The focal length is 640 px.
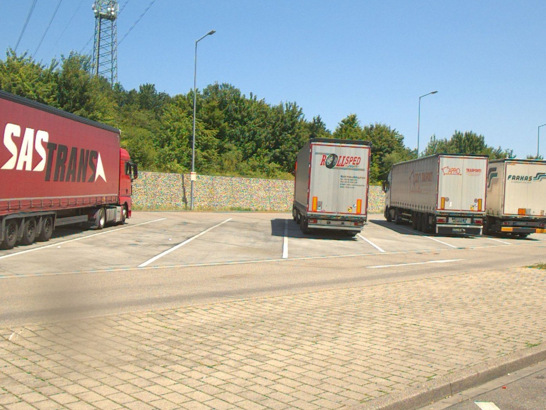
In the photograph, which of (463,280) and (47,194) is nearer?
(463,280)

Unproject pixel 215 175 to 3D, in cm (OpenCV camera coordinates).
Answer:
(-464, -234, 5259)

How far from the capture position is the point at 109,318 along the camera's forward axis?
7500 millimetres

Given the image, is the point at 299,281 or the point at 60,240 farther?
the point at 60,240

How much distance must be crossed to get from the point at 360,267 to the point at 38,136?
1031 cm

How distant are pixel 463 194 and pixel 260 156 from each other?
91.8 ft

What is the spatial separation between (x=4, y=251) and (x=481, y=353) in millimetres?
14442

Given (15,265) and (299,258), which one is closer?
(15,265)

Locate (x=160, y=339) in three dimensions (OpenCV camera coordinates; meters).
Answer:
(-1.15, 1.30, 6.55)

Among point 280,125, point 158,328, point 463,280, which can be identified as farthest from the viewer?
point 280,125

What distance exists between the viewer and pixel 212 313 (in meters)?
8.04

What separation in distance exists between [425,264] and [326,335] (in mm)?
10646

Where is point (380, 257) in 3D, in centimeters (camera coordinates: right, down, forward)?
(328, 153, 1940)

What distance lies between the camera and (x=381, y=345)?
21.4 feet

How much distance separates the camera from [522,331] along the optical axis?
7560mm

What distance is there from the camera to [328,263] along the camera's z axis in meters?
17.4

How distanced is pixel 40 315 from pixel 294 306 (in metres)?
3.37

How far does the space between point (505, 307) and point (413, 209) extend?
2899 centimetres

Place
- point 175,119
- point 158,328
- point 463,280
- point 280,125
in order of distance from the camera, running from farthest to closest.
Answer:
point 280,125, point 175,119, point 463,280, point 158,328

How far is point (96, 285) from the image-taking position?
467 inches

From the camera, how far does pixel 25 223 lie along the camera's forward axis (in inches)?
740

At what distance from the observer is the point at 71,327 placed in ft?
23.1

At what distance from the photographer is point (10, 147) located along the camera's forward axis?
17.4 m
